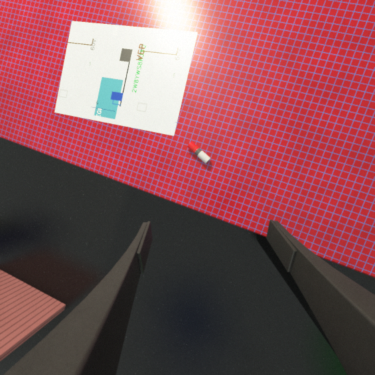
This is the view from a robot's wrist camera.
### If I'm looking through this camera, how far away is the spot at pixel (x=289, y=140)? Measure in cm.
Looks like 32.6 cm.

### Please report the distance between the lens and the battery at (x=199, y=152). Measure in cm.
I'd estimate 34.1 cm.

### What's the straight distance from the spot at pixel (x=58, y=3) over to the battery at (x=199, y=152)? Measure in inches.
Approximately 19.2 in.

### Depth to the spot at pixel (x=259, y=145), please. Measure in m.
The spot at pixel (x=259, y=145) sits about 0.335 m away.

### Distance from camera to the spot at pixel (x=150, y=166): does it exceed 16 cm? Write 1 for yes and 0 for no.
1

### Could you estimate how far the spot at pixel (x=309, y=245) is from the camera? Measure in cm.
Its depth is about 32.2 cm.

